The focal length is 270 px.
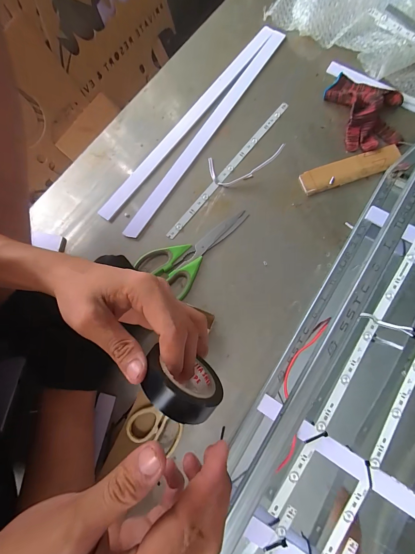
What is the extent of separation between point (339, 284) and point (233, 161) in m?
0.294

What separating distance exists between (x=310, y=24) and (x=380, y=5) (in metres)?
0.133

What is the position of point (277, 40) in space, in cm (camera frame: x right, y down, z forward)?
(14.7, -49.8, 57.6)

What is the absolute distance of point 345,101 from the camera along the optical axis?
528 mm

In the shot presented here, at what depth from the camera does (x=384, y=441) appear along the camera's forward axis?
38.8 centimetres

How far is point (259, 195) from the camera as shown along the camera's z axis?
510 millimetres

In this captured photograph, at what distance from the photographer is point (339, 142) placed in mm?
522

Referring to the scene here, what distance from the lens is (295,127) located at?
0.532m

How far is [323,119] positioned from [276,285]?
13.55 inches

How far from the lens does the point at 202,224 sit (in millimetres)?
497

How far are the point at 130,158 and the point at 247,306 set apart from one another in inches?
14.44

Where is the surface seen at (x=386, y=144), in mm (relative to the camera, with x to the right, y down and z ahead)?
(337, -249, 516)

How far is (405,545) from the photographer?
410mm

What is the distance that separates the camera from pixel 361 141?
51.8 cm

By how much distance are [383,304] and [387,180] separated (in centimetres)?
22.5

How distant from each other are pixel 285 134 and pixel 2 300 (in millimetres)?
556

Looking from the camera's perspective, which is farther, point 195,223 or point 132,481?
point 195,223

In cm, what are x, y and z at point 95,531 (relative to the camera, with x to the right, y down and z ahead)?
(-5.3, 12.2, 13.1)

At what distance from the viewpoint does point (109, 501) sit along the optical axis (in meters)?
0.132

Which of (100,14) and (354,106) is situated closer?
(354,106)

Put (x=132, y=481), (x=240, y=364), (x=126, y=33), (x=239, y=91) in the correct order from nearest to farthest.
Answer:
(x=132, y=481)
(x=240, y=364)
(x=239, y=91)
(x=126, y=33)

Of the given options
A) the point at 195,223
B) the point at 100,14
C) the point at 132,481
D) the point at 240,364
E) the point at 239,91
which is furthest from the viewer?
the point at 100,14

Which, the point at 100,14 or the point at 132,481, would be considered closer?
the point at 132,481
